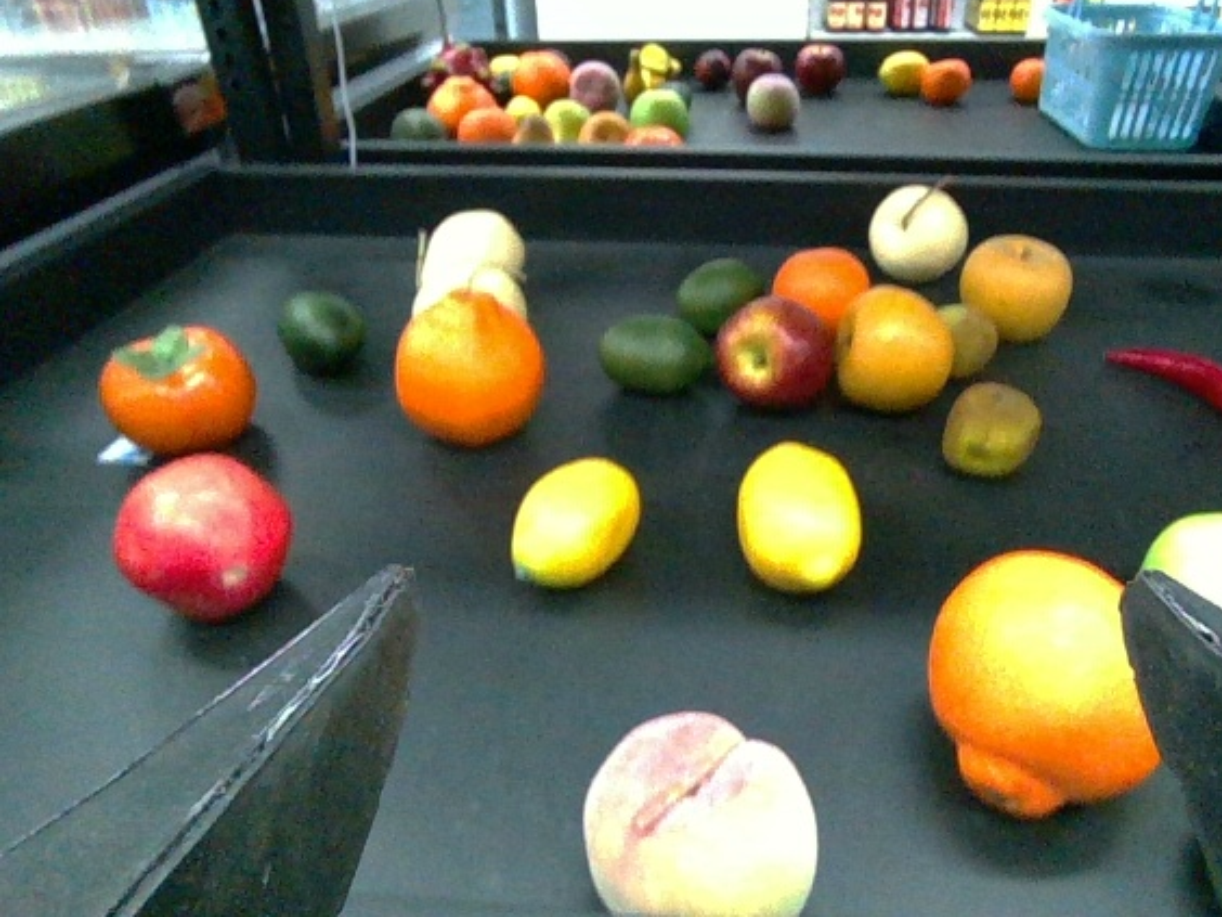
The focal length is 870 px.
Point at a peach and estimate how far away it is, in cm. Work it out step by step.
Position in the image: (700, 822)
Edge pixels: (583, 814), (813, 814)
Apparent size = 813 - 583 = 230 px
Physical size ≈ 7.9 cm
Distance from the camera = focal length · physical size / apparent size = 870 · 7.9 / 230 = 29.9 cm
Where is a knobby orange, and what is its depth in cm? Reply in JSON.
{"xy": [1047, 679], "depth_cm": 31.9}
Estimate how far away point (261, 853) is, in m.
0.070
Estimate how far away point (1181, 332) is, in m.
0.752
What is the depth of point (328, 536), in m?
0.515
